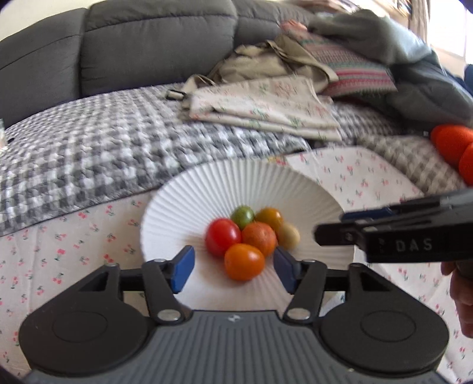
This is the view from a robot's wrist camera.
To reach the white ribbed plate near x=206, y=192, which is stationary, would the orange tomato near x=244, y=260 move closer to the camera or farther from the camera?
farther
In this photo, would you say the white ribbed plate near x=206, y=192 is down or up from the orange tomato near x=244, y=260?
up
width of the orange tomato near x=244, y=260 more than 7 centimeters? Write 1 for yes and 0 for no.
0
